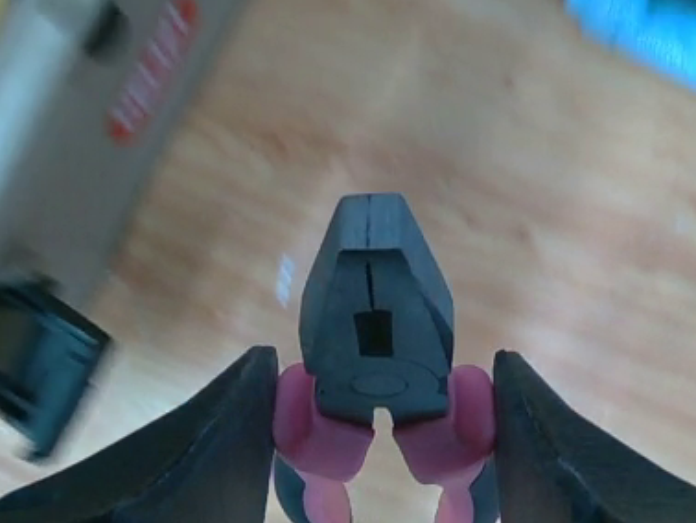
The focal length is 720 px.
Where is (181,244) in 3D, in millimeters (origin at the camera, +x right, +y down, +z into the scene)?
(-95, -10, 423)

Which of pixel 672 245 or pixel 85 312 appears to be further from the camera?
pixel 85 312

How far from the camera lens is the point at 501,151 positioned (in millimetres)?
389

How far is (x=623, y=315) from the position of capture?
376 millimetres

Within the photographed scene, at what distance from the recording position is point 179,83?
0.391m

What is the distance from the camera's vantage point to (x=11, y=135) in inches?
9.87

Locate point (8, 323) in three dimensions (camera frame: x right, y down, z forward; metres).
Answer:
(-0.133, 0.025, 0.295)

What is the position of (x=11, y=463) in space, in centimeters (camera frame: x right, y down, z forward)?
(-20.0, 12.1, 44.4)

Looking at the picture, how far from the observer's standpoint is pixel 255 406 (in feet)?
0.398

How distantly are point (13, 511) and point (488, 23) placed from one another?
371 mm

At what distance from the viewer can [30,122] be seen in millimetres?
254

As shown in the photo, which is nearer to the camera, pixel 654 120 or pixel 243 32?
pixel 654 120

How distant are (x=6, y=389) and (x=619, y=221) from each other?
0.302m

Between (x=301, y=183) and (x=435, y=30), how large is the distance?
113 millimetres

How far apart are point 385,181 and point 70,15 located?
19.5cm

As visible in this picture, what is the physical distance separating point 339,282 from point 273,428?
4.1 cm

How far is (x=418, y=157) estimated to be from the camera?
15.64 inches

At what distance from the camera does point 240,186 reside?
16.41 inches

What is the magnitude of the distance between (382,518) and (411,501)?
19 millimetres

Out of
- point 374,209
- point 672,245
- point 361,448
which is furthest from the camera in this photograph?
point 672,245

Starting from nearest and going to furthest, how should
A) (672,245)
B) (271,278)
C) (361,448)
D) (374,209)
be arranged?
(374,209) < (361,448) < (672,245) < (271,278)

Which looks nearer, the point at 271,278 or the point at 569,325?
the point at 569,325

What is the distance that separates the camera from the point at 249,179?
41.6 cm
